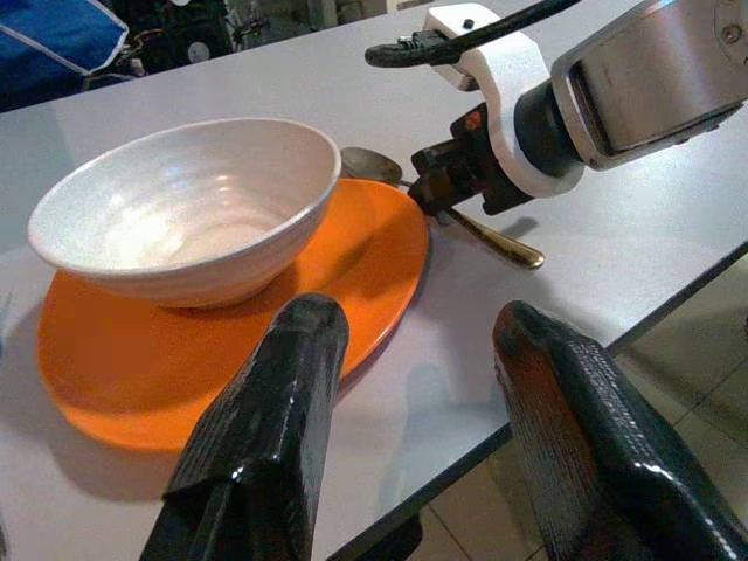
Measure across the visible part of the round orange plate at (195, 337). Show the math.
Real span ~ 18.7 cm
Edges: (45, 387), (426, 261)
Span in the image = sqrt((426 - 45)**2 + (387 - 261)**2) = 401 px
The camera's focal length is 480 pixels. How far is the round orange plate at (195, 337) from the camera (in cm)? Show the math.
Distance = focal length * real span / span in the image = 480 * 18.7 / 401 = 22.4 cm
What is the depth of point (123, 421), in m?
0.194
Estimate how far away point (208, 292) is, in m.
0.205
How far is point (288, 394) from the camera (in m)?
0.065
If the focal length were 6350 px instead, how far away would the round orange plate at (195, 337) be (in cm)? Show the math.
Distance = focal length * real span / span in the image = 6350 * 18.7 / 401 = 296.1 cm
